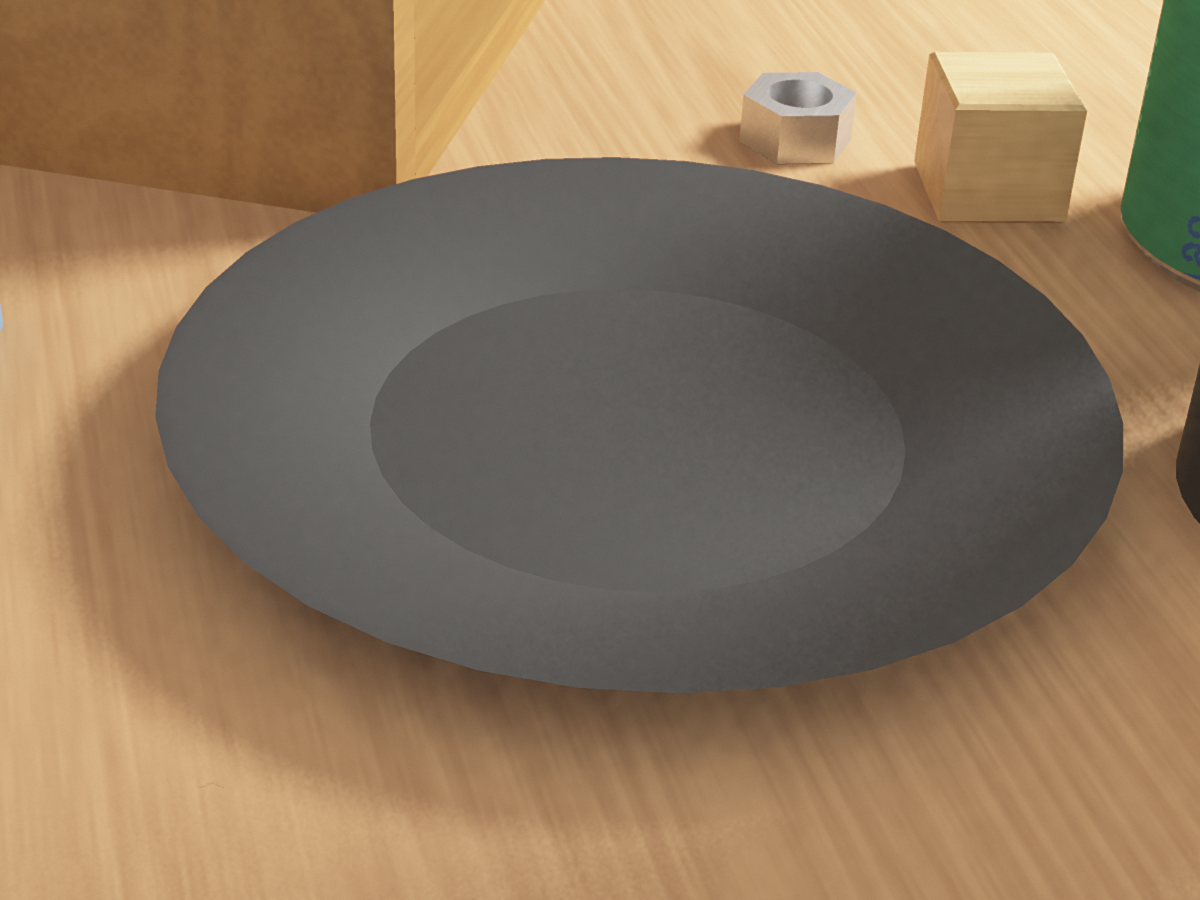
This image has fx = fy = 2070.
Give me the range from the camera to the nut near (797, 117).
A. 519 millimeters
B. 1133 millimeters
A.
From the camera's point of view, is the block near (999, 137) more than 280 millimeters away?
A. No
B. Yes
B.
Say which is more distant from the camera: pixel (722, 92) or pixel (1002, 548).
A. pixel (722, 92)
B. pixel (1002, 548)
A.
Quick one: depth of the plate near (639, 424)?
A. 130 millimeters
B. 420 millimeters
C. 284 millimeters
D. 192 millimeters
B.
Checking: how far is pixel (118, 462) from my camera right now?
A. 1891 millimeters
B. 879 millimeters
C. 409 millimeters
C.
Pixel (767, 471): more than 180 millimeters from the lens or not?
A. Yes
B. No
A.
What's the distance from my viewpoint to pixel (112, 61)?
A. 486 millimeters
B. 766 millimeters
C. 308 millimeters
A.
